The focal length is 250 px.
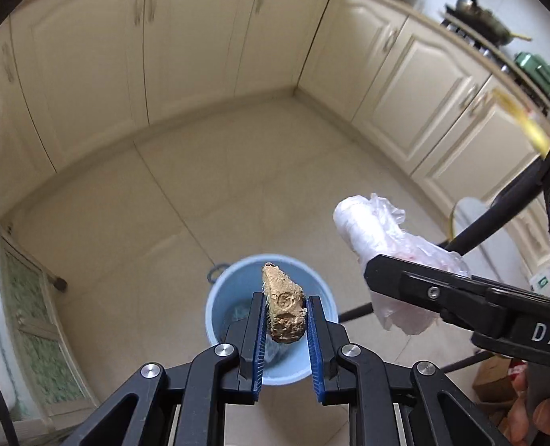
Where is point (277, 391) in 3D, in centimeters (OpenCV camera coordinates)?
(0.3, 50.6, 66.0)

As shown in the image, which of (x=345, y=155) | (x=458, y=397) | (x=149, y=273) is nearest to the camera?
(x=458, y=397)

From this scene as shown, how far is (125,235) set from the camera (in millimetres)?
817

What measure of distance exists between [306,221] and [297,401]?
0.659 metres

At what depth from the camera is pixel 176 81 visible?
3.179 feet

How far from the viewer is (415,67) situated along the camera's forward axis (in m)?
0.948

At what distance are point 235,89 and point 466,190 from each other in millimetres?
1315

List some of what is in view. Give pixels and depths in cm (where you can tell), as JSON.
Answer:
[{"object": "brown scrap", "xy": [284, 307], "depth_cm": 11.2}, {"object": "blue bin", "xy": [220, 319]}]

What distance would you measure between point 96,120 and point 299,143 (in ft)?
3.207

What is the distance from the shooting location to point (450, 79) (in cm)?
83.8

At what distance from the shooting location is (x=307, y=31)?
1.159 m

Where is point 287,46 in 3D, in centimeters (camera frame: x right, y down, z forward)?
(5.2, -98.4, 118.5)

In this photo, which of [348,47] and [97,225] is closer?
[97,225]

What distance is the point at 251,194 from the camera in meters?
1.032

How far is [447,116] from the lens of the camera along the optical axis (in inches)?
37.70

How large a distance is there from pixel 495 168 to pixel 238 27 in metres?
1.342

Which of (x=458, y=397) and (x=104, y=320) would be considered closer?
(x=458, y=397)

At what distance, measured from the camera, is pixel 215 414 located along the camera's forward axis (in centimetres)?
5.0
